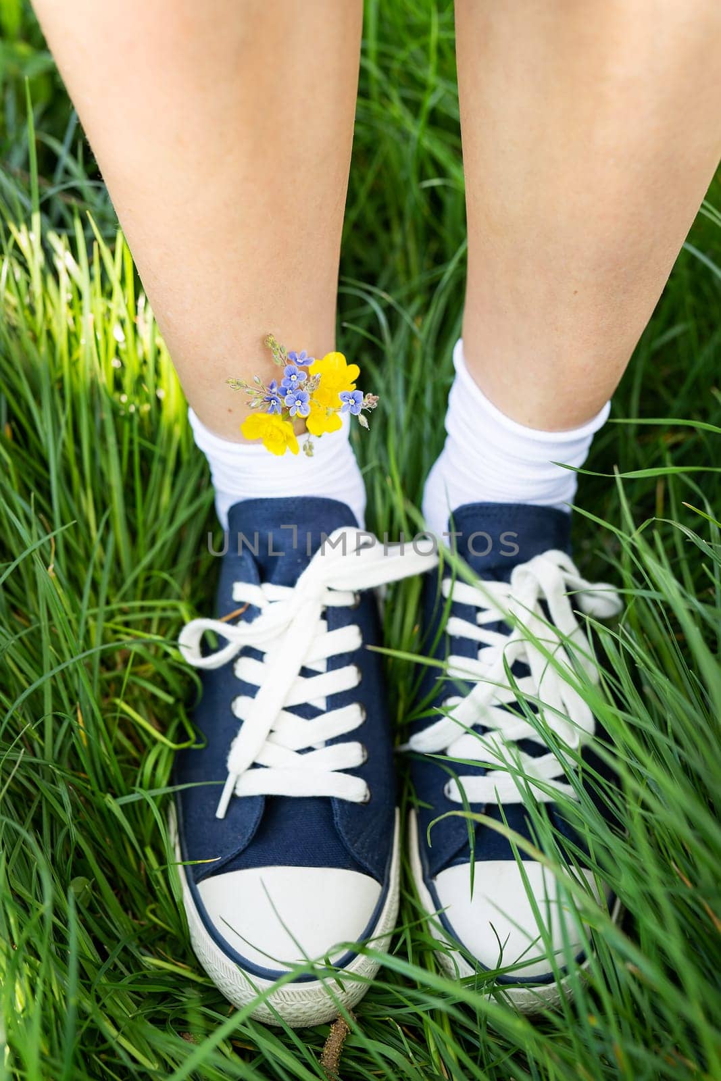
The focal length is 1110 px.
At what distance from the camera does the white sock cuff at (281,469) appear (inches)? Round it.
18 inches
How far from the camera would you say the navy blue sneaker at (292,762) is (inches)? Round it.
18 inches
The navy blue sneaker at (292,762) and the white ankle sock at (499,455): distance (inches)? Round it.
6 inches
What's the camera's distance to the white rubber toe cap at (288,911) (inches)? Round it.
17 inches
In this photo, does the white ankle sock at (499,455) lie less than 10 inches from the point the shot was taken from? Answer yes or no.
no
